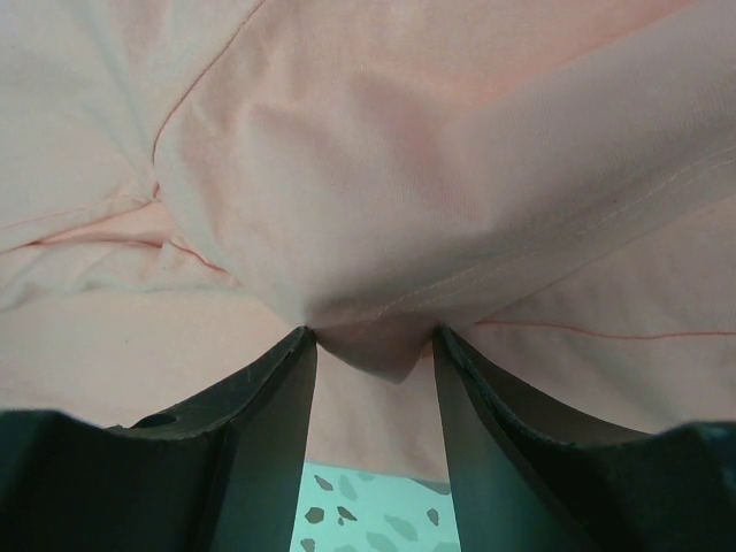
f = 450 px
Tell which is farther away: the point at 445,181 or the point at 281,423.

The point at 445,181

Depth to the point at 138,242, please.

About 7.8 inches

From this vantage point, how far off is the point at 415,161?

About 4.9 inches

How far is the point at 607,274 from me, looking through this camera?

About 5.2 inches

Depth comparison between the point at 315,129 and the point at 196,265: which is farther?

The point at 196,265

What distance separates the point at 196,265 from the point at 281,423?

About 3.9 inches

